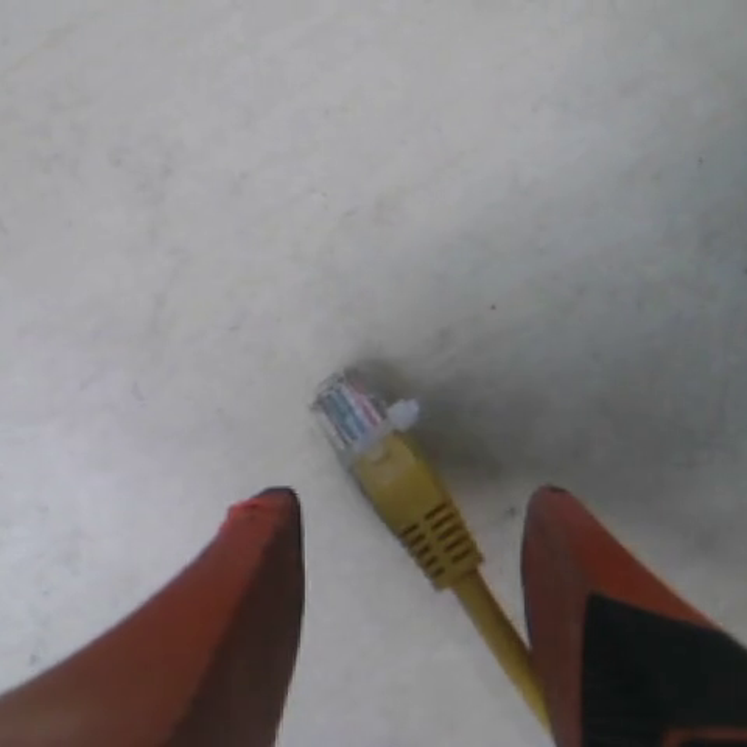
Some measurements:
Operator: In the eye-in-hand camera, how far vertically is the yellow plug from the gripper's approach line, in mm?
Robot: Up by 9 millimeters.
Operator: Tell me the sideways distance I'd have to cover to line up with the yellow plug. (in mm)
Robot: Left by 2 millimeters.
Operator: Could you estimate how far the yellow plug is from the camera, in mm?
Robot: 117 millimeters.
